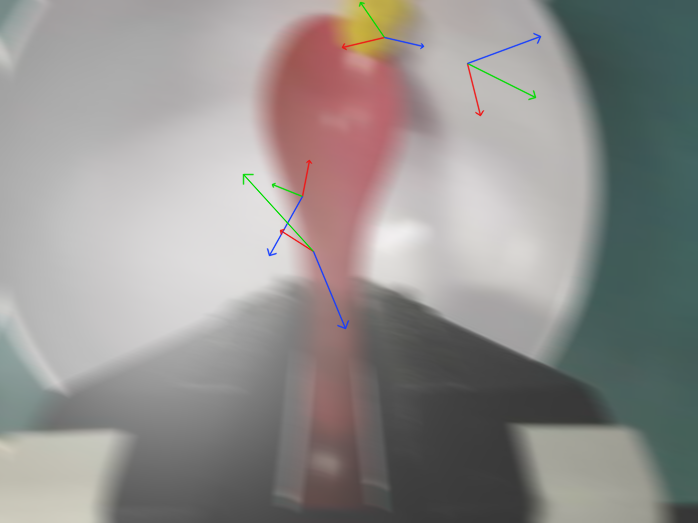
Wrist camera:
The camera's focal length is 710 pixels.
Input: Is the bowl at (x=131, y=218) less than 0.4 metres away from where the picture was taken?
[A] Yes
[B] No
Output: [A]
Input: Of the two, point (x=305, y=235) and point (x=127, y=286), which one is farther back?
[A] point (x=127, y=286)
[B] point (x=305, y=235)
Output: [A]
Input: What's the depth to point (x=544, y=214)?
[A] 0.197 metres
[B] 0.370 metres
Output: [A]
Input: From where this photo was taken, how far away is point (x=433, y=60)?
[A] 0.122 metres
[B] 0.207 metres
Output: [B]
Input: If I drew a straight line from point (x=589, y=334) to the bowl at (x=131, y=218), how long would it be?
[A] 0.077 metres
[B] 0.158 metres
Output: [B]
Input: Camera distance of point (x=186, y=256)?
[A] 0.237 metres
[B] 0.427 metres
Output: [A]
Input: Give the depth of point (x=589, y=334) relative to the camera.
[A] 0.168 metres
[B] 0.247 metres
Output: [B]
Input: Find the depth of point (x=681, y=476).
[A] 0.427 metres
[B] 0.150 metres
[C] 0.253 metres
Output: [C]
